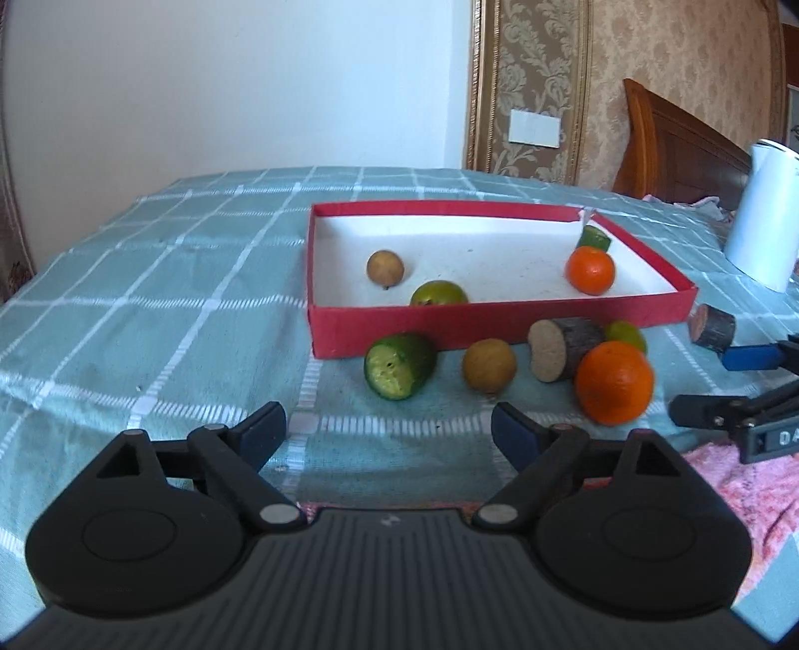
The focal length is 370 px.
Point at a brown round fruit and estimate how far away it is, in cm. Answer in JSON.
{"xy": [384, 267], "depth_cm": 25.9}
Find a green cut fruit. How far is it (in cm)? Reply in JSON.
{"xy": [398, 364], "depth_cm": 17.2}
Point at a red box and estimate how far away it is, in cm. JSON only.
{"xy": [506, 253], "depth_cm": 33.4}
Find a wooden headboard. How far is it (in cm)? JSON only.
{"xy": [675, 159], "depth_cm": 97.5}
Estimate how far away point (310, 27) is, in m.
0.656
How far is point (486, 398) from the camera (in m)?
0.183
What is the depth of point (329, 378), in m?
0.193
